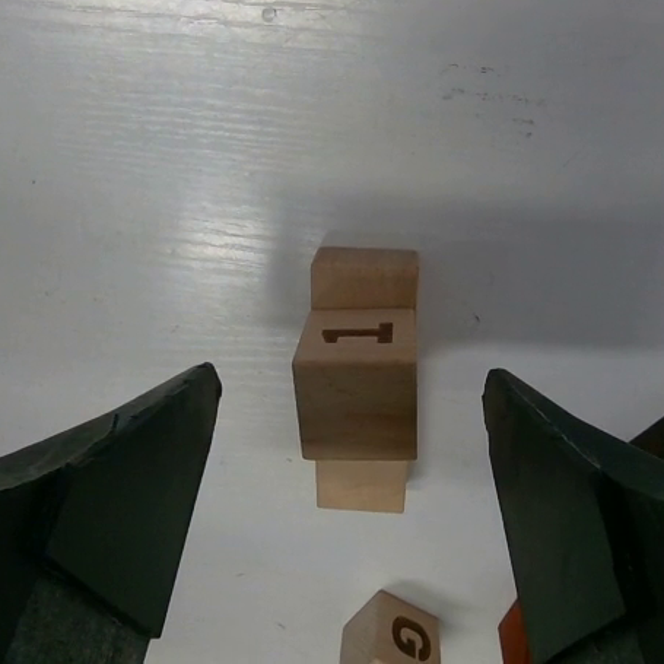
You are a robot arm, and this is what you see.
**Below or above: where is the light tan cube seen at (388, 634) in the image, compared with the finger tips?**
The light tan cube seen at (388, 634) appears below the finger tips in the image.

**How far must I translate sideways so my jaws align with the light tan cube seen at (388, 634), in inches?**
0.5 inches to the right to line up with the light tan cube seen at (388, 634).

